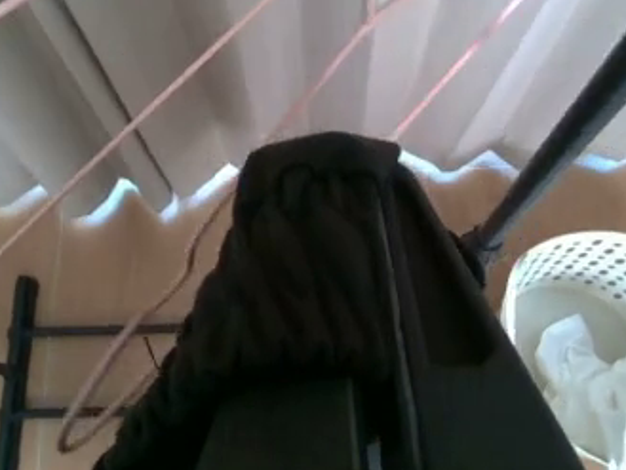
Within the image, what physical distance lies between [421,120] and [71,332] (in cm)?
85.4

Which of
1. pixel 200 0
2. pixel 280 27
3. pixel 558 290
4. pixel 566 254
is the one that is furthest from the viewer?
pixel 558 290

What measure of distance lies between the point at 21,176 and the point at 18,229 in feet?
0.445

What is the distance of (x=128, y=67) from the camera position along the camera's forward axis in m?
0.900

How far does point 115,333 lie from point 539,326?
89.4 cm

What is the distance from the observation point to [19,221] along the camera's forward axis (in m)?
1.411

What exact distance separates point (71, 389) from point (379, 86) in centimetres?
87.8

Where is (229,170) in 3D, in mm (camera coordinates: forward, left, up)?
(1393, 189, 147)

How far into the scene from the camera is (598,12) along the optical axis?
3.013 ft

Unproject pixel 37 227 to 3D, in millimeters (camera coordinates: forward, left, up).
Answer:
(1405, 632, 18)

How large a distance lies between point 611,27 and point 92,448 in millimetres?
1211

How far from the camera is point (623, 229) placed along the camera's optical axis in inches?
55.47

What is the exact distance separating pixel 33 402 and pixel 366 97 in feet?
3.005

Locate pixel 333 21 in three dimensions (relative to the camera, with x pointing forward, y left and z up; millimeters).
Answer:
(888, -31, 311)

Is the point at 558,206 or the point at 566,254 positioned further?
the point at 558,206

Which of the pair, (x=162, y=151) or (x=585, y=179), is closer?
(x=162, y=151)

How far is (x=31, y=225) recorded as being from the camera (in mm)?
1395

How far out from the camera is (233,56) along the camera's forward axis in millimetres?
912

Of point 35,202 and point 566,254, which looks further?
point 35,202

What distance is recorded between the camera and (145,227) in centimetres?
140.9

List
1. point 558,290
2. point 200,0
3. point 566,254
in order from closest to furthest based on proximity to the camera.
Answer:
point 200,0 → point 566,254 → point 558,290

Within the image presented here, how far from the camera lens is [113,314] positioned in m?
1.342

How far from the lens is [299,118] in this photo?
1.182 metres
